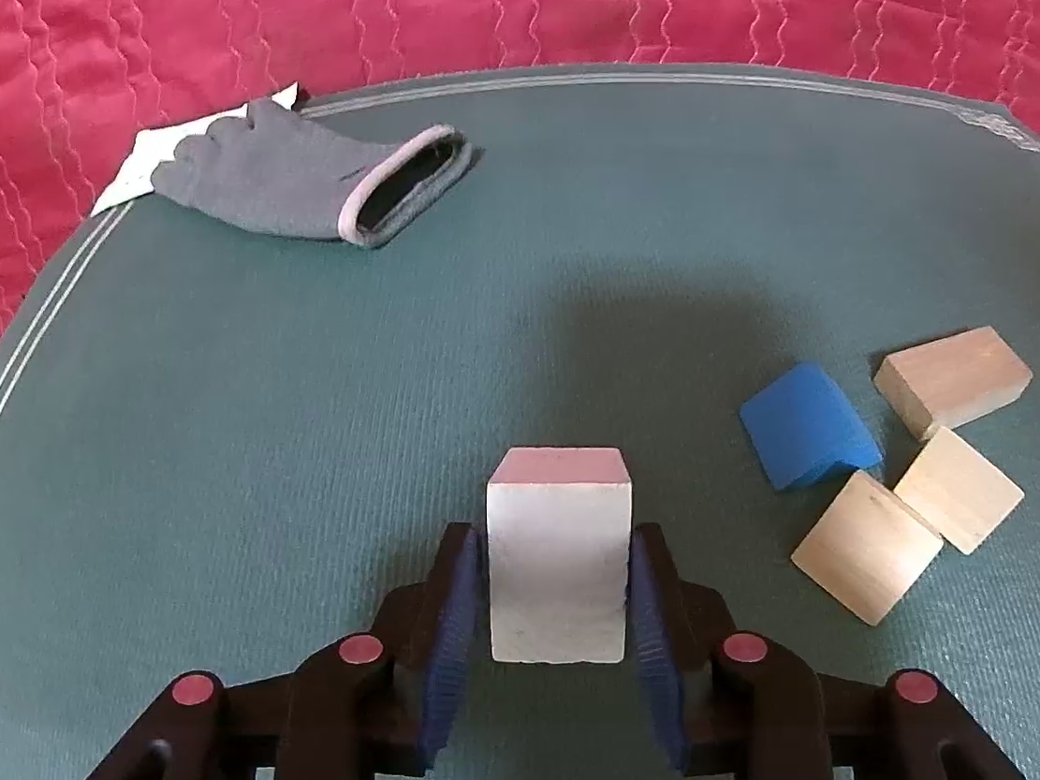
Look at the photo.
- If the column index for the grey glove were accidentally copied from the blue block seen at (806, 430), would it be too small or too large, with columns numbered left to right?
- Too large
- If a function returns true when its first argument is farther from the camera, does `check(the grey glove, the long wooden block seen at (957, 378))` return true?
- Yes
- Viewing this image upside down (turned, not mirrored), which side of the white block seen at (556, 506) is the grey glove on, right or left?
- Right
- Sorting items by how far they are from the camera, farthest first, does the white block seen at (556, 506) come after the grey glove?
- Yes
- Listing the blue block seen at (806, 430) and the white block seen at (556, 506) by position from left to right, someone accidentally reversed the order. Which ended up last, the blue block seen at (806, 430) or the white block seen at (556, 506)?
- The white block
